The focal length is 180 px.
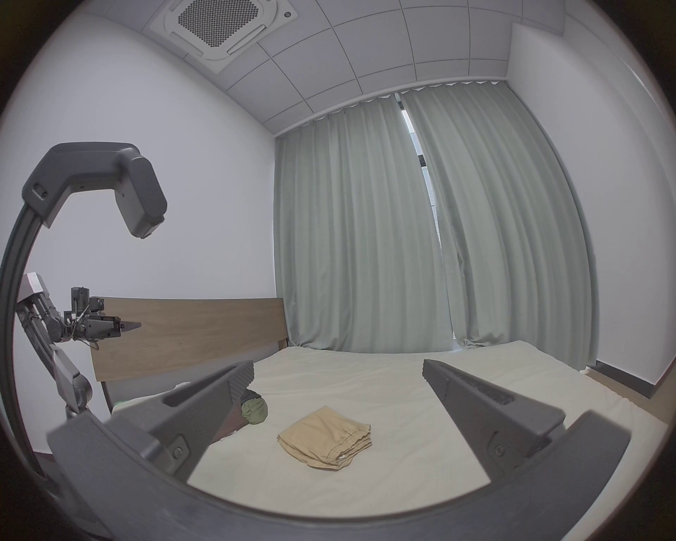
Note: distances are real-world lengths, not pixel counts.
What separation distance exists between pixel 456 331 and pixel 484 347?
24.3 centimetres

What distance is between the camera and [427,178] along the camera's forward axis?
1.310 metres

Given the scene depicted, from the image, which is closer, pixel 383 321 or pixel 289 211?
pixel 383 321

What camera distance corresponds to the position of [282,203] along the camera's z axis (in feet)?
5.849

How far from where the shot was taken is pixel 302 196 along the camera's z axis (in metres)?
1.750

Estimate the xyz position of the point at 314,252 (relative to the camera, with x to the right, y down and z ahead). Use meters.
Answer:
(-0.208, -0.168, 1.647)

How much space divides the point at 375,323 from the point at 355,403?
0.786m

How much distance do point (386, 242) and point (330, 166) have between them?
0.961 m

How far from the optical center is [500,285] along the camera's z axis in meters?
1.025

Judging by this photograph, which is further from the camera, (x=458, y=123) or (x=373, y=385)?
(x=458, y=123)

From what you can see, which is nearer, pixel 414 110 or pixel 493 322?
pixel 493 322

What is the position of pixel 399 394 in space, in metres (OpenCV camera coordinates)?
(0.281, 0.557, 0.709)

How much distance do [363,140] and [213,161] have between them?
138.6 cm

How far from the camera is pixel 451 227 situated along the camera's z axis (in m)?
1.196

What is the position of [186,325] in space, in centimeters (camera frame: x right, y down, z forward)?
(-89.3, 31.9, 86.3)

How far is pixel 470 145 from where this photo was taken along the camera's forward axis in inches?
44.27

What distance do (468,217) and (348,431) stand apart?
1.441 metres

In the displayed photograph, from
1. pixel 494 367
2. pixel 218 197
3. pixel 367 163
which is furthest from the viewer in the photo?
pixel 367 163

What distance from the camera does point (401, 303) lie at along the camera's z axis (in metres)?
1.339

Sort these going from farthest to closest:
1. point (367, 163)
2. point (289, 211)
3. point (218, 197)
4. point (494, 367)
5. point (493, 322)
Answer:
point (289, 211) → point (367, 163) → point (218, 197) → point (493, 322) → point (494, 367)

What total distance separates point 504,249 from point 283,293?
6.200 ft

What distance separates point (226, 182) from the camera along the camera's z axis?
132.9cm

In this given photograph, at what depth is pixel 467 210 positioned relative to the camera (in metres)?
1.132
